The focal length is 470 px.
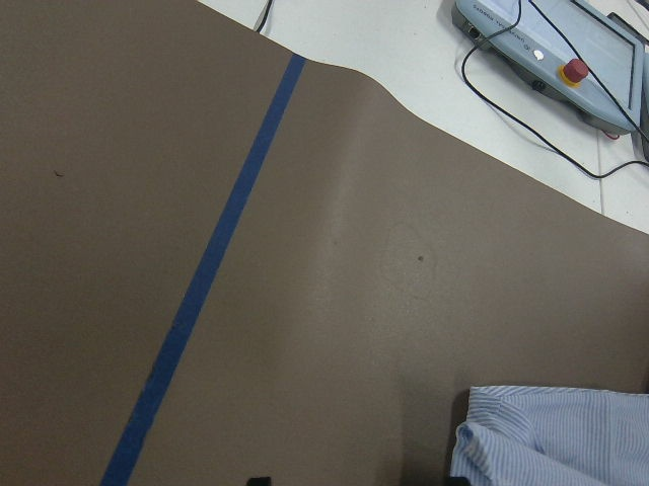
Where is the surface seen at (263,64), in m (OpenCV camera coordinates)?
(-0.042, -0.123, 0.318)

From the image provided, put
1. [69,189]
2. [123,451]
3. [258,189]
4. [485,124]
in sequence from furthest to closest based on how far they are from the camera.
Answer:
[485,124]
[258,189]
[69,189]
[123,451]

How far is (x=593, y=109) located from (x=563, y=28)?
135 mm

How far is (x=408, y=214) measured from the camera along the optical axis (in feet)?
1.028

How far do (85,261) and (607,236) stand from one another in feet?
1.252

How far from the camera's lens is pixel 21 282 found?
209 millimetres

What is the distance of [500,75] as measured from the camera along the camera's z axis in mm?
604

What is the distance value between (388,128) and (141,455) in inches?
10.03

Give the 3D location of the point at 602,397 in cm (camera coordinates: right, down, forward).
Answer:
(18.4, 10.0, 31.1)

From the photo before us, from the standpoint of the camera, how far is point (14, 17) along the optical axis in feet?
0.856

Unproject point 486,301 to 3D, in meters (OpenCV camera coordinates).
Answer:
(0.105, 0.036, 0.309)

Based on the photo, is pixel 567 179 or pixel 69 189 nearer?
pixel 69 189

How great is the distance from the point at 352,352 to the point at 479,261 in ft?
0.393

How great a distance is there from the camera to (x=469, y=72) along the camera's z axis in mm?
581

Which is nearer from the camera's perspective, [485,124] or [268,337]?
[268,337]

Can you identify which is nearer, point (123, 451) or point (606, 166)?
point (123, 451)

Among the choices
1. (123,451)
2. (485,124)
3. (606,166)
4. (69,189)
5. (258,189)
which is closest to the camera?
(123,451)

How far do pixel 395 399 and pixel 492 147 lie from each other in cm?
37.9

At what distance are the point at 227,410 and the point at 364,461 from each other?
0.241 ft

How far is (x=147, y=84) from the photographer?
0.277 meters

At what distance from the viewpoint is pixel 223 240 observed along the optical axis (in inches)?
10.03

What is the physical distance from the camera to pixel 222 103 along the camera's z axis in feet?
0.957

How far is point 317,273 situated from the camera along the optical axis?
26.9 cm
